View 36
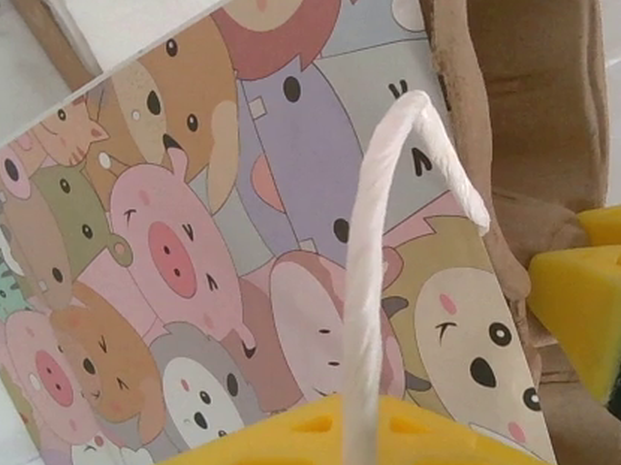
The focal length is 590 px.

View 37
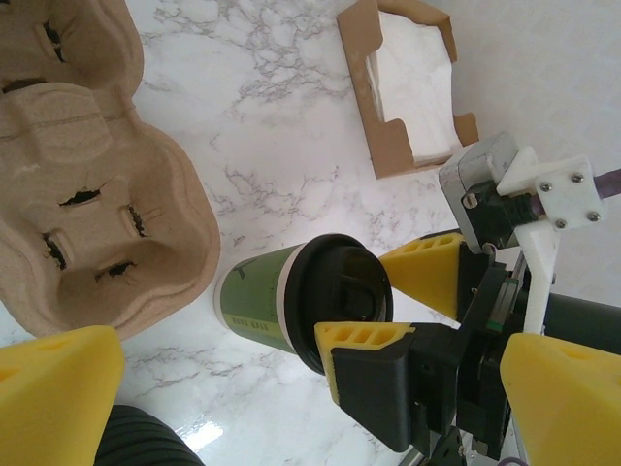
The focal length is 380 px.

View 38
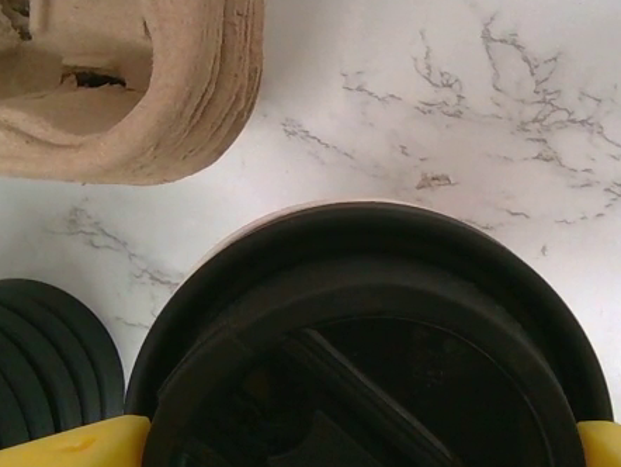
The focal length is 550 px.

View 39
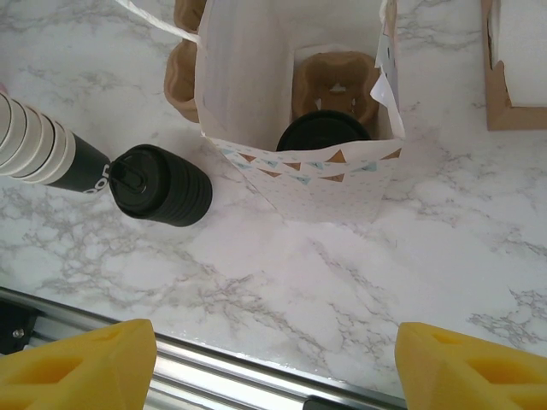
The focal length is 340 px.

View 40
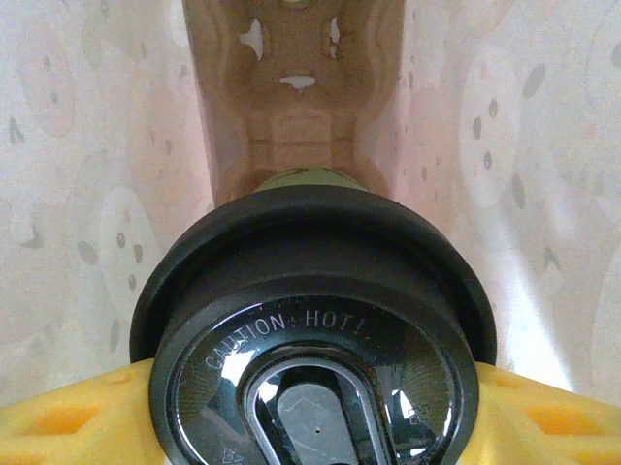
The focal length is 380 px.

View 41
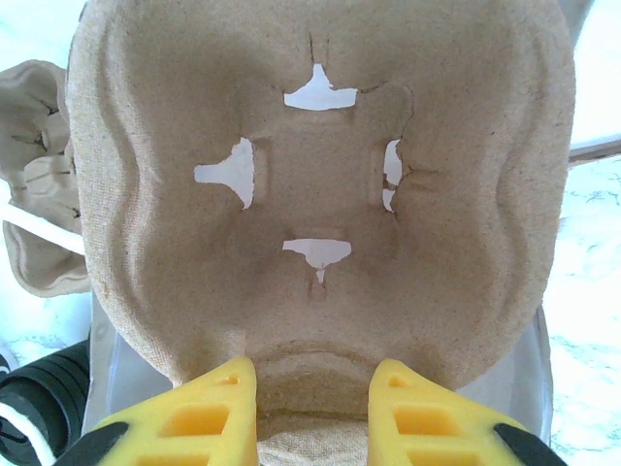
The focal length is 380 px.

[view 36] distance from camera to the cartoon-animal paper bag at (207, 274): 16.7 centimetres.
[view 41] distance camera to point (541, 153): 8.0 centimetres.
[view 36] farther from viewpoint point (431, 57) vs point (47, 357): Point (47, 357).
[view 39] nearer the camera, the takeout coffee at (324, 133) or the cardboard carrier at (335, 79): The takeout coffee.
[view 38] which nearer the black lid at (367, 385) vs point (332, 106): The black lid at (367, 385).
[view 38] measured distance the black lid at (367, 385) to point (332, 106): 14.9 centimetres.
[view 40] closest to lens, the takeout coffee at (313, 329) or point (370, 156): The takeout coffee at (313, 329).
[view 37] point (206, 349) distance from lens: 30.0 centimetres.
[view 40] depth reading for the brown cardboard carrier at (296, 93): 23.4 centimetres.
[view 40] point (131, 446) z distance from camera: 7.2 centimetres.
